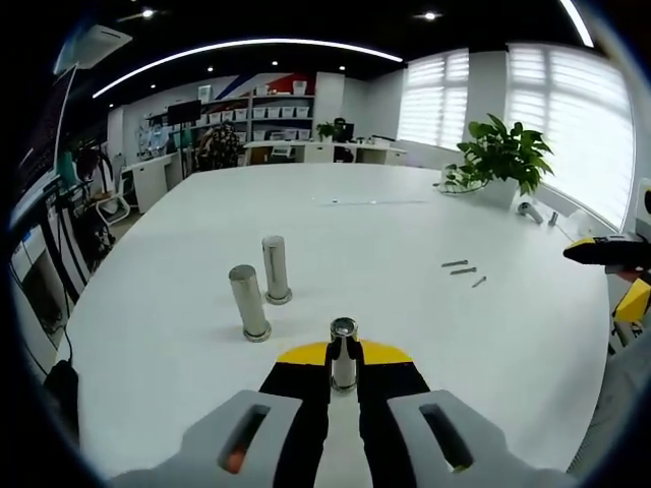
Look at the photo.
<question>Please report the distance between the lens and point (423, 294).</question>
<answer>8.9 in.</answer>
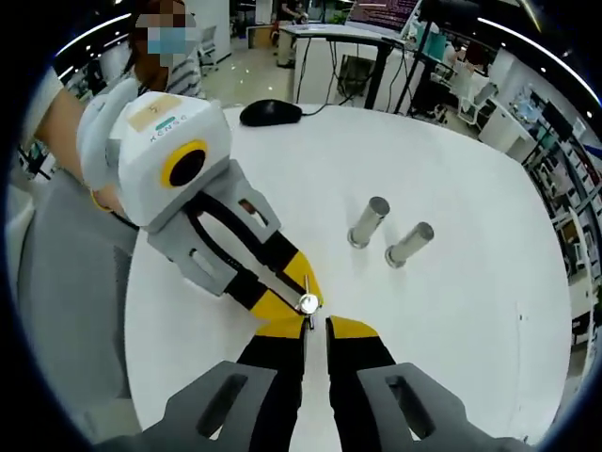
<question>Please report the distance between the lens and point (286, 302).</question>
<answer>5.2 in.</answer>
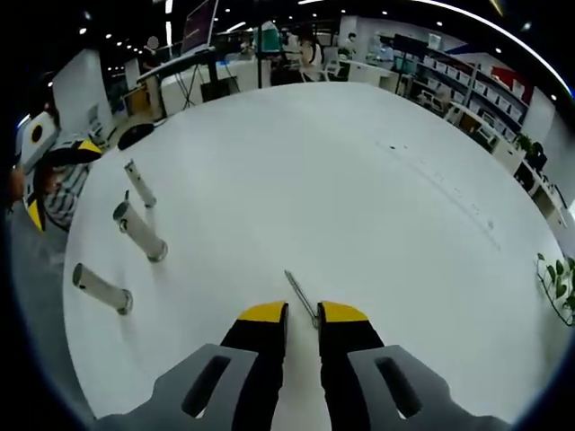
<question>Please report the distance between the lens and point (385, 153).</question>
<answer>10.7 in.</answer>
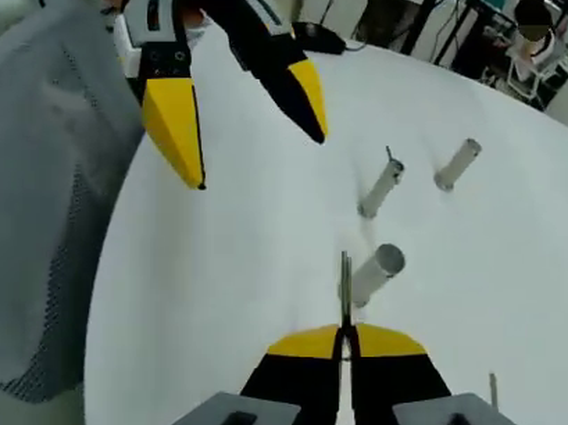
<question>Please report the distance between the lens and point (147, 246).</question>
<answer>8.2 in.</answer>
